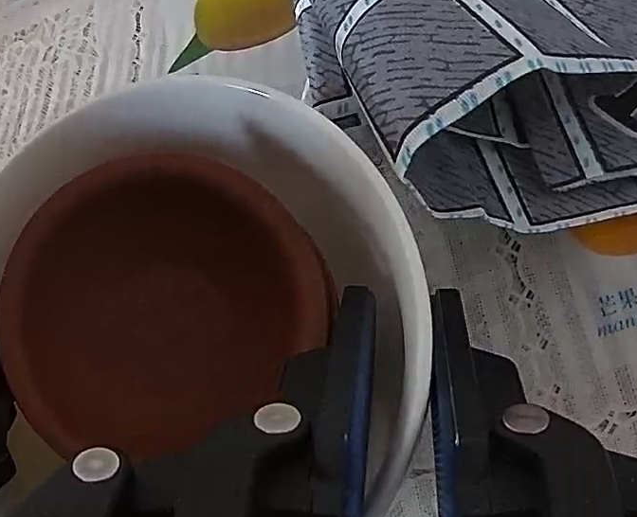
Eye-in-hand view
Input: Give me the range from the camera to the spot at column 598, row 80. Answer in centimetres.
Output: About 14.1 centimetres.
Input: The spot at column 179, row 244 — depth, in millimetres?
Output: About 131 millimetres.
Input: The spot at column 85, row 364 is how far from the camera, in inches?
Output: About 4.8 inches.
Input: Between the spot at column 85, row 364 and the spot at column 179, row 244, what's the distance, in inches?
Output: About 1.4 inches.
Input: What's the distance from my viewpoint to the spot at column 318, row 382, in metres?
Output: About 0.096 metres.
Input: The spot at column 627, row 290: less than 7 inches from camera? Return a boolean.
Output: True
